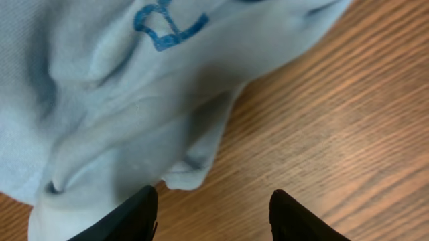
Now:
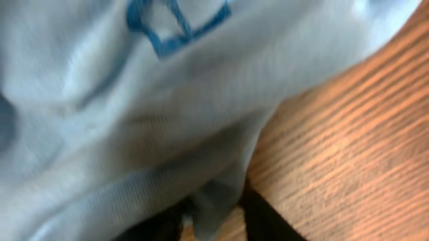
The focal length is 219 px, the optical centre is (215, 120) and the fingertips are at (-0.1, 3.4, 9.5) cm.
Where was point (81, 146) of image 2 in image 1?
[101, 114]
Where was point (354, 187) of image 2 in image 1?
[303, 149]
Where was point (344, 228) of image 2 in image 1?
[295, 180]
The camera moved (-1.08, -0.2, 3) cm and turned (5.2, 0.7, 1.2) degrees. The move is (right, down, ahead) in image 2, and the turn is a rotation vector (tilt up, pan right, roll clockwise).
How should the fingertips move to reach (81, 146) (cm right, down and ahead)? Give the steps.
Same point in image 1: (101, 114)
Lens distortion: small
Corrected for the turn = (101, 114) rotated by (-5.2, -0.7, -1.2) degrees = (97, 136)
Disparity in x = 97 - 81 = 16 px
Pixels from centre = 97 - 215 = -118 px
Depth = (focal length · move right - pixels from centre · move ahead) / disparity = (219 · (-1.08) - (-118) · 3) / 16 = (-236.52 - (-354)) / 16 = 117.48 / 16 = 7.3 cm
Right of the camera = (x - centre x) · depth / focal length = (81 - 215) · 7.3 / 219 = -4.5 cm
Down from the camera = (y - centre y) · depth / focal length = (146 - 120) · 7.3 / 219 = 0.9 cm
Offset = (right, down, depth) - fingertips = (-4.5, 0.9, 7.3) - (-0.1, 3.4, 9.5) = (-4.4, -2.5, -2.2) cm
Between the fingers? no
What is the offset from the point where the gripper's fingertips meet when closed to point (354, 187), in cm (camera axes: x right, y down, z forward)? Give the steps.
Same point in image 1: (303, 149)
Lens distortion: small
Corrected for the turn = (303, 149) rotated by (-5.2, -0.7, -1.2) degrees = (302, 167)
Disparity in x = 302 - 354 = -52 px
Pixels from centre = 302 - 215 = 87 px
Depth = (focal length · move right - pixels from centre · move ahead) / disparity = (219 · (-1.08) - 87 · 3) / (-52) = (-236.52 - 261) / (-52) = -497.52 / (-52) = 9.6 cm
Right of the camera = (x - centre x) · depth / focal length = (354 - 215) · 9.6 / 219 = 6.1 cm
Down from the camera = (y - centre y) · depth / focal length = (187 - 120) · 9.6 / 219 = 2.9 cm
Offset = (right, down, depth) - fingertips = (6.1, 2.9, 9.6) - (-0.1, 3.4, 9.5) = (6.2, -0.5, 0.1) cm
Between the fingers? no
